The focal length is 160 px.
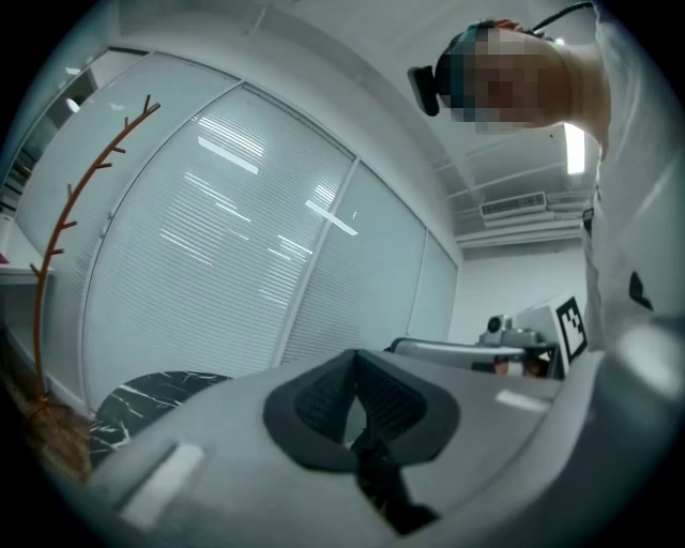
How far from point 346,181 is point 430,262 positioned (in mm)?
1181

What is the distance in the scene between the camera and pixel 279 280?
80.9 cm

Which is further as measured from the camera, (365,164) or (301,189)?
(365,164)

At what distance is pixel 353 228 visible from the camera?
3.497 ft

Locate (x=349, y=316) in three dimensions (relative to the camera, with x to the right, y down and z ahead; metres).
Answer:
(0.032, 0.283, 1.027)

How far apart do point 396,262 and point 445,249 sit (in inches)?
38.53

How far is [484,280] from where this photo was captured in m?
1.812

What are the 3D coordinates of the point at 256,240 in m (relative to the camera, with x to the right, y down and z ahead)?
(-0.443, -0.164, 0.745)

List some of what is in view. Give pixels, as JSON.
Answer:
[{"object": "reddish coat stand", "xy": [66, 225]}]

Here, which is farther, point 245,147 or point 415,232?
point 415,232

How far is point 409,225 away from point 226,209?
1.405 meters

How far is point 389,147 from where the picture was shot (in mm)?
1312

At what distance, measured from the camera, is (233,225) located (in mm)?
680

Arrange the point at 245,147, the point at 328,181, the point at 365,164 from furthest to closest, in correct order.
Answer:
the point at 365,164
the point at 328,181
the point at 245,147

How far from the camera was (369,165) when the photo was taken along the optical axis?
114.0cm

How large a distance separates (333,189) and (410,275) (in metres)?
0.957

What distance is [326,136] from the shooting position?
0.960 meters

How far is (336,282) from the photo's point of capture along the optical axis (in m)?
0.985
